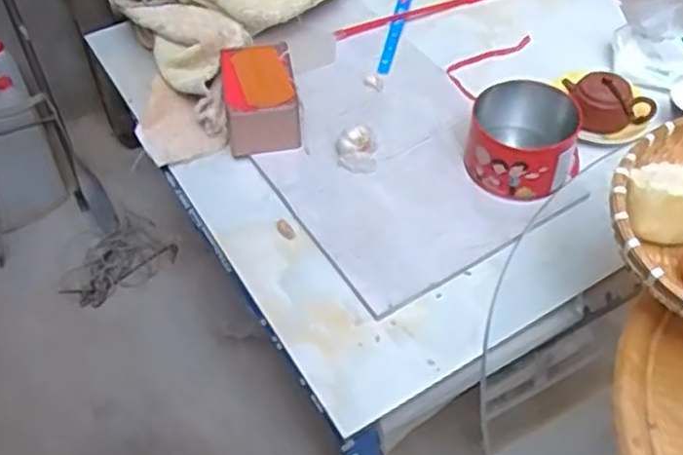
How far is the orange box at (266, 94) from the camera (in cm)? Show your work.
Endpoints: (253, 46), (266, 153)
Real span ≈ 14.9 cm
Span in pixels = √((266 − 253)² + (153 − 46)²) = 108 px
Focal length ≈ 730 px
Distance from the camera = focal length × real span / span in pixels = 730 × 14.9 / 108 = 100.7 cm
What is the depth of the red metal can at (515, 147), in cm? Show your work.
Endpoints: (523, 79), (523, 202)
Real span ≈ 15.6 cm
Span in pixels = 202 − 79 = 123 px
Distance from the camera = focal length × real span / span in pixels = 730 × 15.6 / 123 = 92.6 cm
